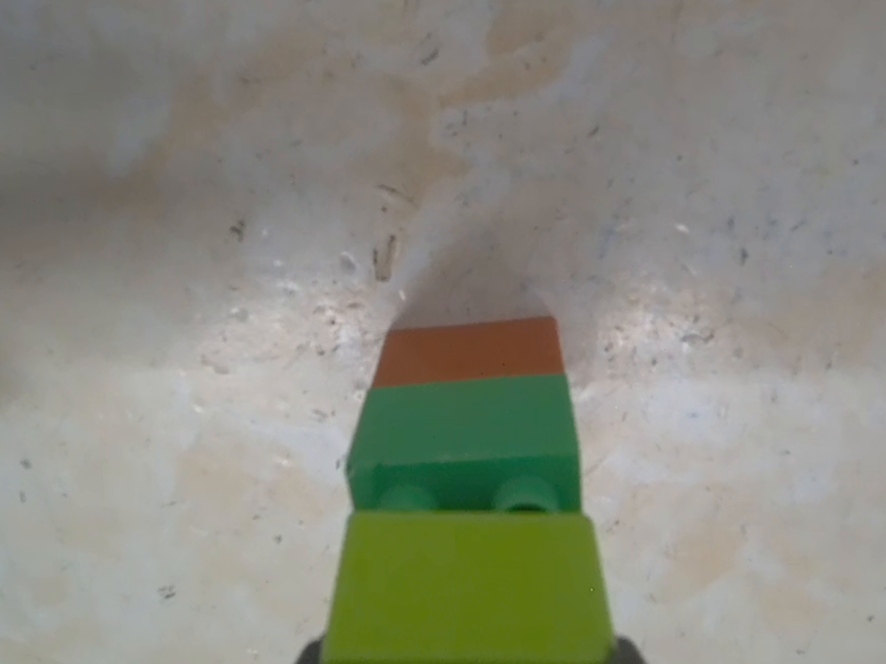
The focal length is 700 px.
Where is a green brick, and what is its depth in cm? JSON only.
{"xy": [471, 444], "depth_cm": 9.2}
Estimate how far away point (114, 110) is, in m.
0.118
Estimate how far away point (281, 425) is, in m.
0.138
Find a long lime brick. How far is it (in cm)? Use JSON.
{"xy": [471, 627], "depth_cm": 7.1}
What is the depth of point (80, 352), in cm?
13.4
